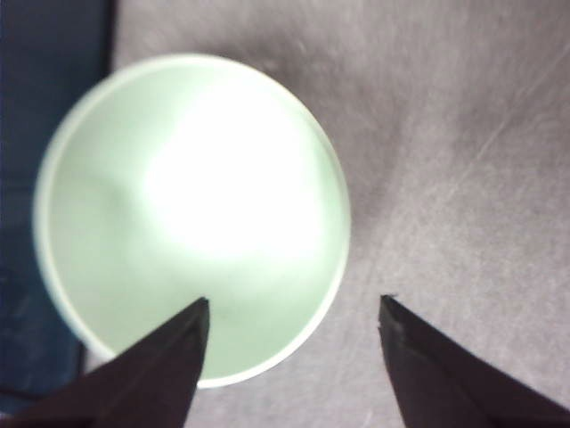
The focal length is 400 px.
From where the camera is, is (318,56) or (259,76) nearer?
(259,76)

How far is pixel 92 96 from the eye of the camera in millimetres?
176

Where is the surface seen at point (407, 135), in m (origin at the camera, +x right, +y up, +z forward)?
(0.058, 0.039, 0.203)

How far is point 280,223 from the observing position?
0.713 ft

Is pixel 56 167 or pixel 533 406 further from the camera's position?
pixel 56 167

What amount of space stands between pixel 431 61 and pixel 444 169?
2.12 inches

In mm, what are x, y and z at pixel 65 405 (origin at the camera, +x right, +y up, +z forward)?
(-39, -33, 70)

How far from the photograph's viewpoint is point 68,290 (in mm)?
182

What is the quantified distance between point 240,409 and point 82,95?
198 mm

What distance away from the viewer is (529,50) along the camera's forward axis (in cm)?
19.1

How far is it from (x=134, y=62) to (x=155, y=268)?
0.116m

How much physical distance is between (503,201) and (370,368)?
0.355 ft

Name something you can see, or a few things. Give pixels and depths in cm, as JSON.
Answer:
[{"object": "green bowl", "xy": [191, 218], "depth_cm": 22.7}, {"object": "tray", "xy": [40, 134], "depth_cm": 23.6}]

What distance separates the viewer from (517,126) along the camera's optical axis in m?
0.193

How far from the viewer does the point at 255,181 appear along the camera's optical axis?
21.8 cm

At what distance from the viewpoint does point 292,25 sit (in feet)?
0.691

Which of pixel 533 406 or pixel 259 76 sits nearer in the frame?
pixel 533 406

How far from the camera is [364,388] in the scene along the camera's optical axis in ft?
0.701
